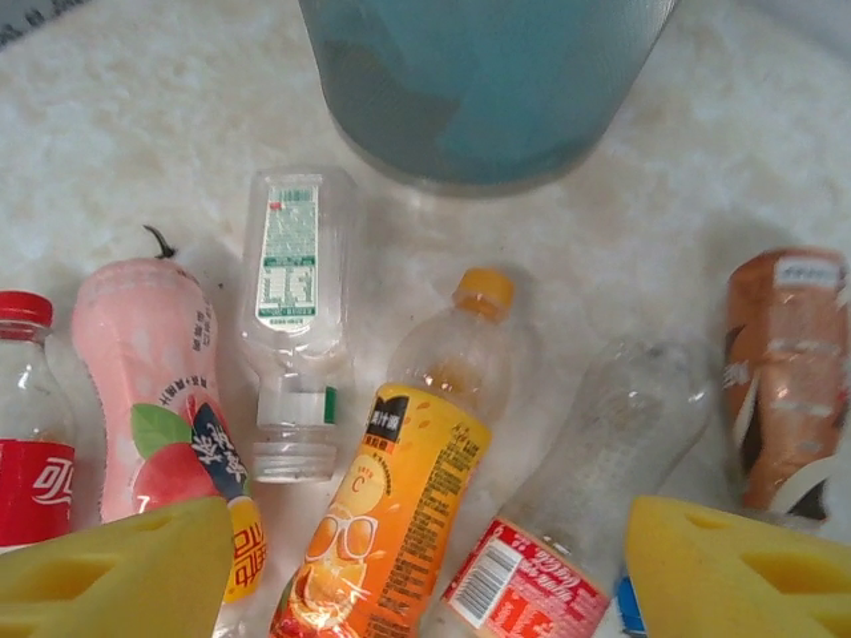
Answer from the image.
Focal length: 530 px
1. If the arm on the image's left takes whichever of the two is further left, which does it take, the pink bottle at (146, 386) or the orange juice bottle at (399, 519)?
The pink bottle.
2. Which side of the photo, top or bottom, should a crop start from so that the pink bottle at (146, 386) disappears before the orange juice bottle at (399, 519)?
Top.
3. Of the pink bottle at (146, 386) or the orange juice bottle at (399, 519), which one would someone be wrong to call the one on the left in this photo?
The orange juice bottle.
